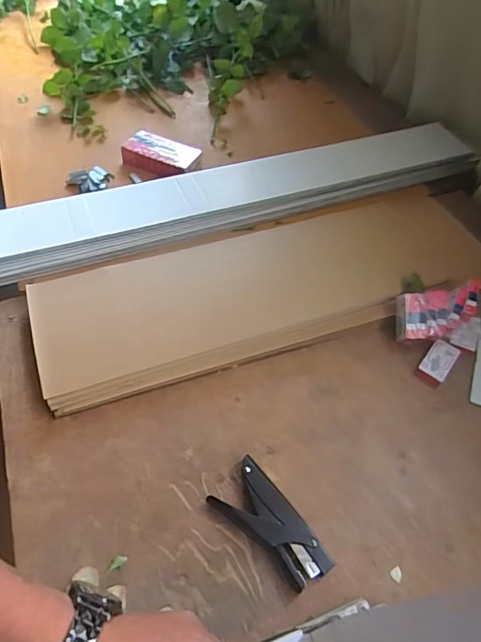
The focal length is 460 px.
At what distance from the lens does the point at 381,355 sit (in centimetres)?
69.3

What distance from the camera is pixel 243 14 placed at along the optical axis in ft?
4.003

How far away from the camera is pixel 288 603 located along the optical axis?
1.619 feet

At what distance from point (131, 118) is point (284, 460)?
0.830m

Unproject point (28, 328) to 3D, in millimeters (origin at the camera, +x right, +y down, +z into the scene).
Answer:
(-314, 11, 678)

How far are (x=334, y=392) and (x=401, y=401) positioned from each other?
9.3cm

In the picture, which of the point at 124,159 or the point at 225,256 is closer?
the point at 225,256

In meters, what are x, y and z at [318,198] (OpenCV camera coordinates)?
(0.148, -0.232, 0.877)

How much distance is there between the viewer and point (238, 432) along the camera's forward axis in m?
0.611

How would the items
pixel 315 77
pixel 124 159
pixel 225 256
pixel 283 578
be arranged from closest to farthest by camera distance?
pixel 283 578 < pixel 225 256 < pixel 124 159 < pixel 315 77

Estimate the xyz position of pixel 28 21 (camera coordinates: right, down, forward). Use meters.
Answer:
(-0.578, -0.818, 1.250)

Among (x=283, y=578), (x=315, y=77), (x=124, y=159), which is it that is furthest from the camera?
(x=315, y=77)

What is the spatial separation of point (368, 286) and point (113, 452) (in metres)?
0.460

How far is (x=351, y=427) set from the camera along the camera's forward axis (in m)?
0.624

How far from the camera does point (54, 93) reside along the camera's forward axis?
103.2 centimetres

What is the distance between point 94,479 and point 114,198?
50.4 cm

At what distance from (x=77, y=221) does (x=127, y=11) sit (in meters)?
0.786

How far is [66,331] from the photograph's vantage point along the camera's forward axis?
666mm

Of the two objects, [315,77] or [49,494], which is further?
[315,77]

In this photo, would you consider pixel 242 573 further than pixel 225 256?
No

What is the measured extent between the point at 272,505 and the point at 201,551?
96 mm

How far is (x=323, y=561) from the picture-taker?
1.657 feet

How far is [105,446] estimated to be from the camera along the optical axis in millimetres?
580
